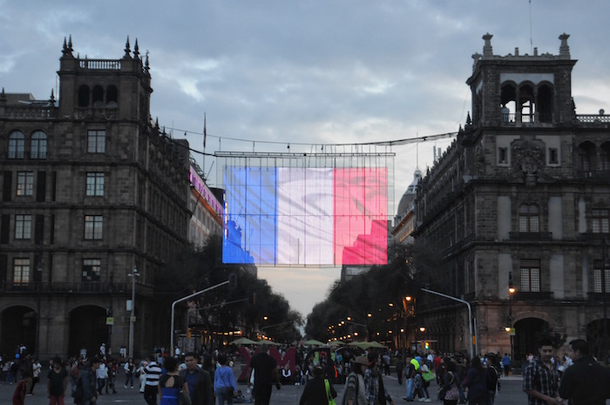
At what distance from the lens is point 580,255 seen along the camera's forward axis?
72062 mm

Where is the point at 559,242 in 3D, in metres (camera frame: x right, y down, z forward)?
(20.79, 3.27, 71.56)

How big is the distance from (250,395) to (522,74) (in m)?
46.3

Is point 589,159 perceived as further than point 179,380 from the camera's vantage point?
Yes

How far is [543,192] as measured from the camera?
72312mm

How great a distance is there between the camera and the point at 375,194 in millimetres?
69812

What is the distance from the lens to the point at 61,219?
71375 mm

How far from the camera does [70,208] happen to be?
71.4 metres

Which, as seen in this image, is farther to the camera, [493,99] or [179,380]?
[493,99]

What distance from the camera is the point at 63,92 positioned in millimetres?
71812

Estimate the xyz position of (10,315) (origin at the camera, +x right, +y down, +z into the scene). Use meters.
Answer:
(-24.60, 9.45, 73.19)

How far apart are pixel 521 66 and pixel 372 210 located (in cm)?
1794

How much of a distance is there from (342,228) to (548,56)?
2322cm

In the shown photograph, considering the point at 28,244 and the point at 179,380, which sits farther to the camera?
the point at 28,244

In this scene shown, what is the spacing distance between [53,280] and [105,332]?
6642 mm

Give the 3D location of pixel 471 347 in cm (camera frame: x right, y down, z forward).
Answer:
(1367, 1198, 7225)

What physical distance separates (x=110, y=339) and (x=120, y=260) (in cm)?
634

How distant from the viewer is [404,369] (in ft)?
188

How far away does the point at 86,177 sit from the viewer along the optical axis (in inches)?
2837

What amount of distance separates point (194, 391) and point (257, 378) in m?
4.93

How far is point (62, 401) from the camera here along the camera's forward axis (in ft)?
69.4
